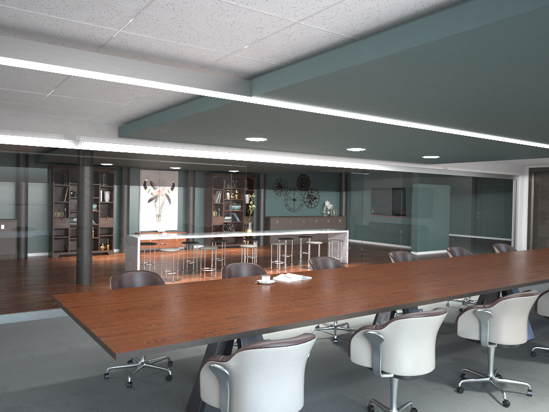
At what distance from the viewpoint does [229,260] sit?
21.4 ft

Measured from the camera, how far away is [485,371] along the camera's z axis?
3825 millimetres

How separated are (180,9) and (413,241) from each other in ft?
24.5

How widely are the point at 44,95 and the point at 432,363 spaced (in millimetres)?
3602

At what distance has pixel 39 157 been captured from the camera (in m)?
5.15

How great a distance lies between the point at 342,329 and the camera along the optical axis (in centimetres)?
470

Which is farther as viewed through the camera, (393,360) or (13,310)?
(13,310)

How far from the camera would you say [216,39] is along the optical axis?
8.23 ft

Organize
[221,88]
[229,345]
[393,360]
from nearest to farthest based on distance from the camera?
1. [393,360]
2. [221,88]
3. [229,345]

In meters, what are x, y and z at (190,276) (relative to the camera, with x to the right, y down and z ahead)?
(-1.10, 0.91, 6.21)

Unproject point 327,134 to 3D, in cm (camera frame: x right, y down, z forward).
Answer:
(55, -74, 492)

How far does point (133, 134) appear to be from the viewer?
525 centimetres

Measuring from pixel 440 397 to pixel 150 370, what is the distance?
2.17m

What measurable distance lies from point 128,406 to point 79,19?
233cm

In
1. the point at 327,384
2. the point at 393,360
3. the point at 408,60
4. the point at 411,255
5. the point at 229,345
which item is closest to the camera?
the point at 408,60

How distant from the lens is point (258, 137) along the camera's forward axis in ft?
17.3

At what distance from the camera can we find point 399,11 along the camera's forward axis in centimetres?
209

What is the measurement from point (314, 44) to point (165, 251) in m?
4.06

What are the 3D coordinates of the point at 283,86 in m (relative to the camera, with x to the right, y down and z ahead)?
(0.06, -0.72, 2.86)

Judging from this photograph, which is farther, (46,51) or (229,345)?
(229,345)

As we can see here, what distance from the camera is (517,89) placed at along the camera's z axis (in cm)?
283

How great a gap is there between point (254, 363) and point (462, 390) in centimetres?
208

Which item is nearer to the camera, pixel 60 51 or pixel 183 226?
pixel 60 51
